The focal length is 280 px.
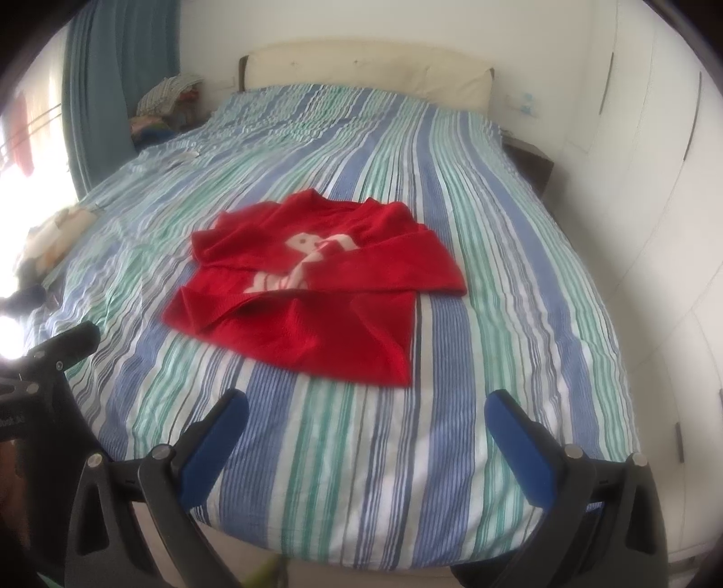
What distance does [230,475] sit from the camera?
213mm

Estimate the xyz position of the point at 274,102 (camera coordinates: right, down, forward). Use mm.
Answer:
(-520, -1193, 1213)

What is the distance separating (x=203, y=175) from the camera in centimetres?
65.1

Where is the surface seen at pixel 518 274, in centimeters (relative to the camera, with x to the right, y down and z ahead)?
(26.2, -6.0, 41.9)

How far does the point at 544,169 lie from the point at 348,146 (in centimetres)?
121.6

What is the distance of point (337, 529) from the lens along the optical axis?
199 millimetres

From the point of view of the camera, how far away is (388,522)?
20.5cm

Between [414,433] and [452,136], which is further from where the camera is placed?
[452,136]

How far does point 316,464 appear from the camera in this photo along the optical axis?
23.5 cm

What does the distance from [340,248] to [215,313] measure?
0.21m

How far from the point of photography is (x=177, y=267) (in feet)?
1.29

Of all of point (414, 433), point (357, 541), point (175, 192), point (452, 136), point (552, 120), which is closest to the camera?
point (357, 541)

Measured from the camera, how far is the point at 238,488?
20.7 cm

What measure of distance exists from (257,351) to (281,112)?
147.2 cm

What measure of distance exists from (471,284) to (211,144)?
1159 mm

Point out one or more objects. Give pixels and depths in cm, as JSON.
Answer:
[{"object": "bed", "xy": [520, 281], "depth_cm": 41.1}]

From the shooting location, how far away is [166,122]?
1.36 metres

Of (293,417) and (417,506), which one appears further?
(293,417)
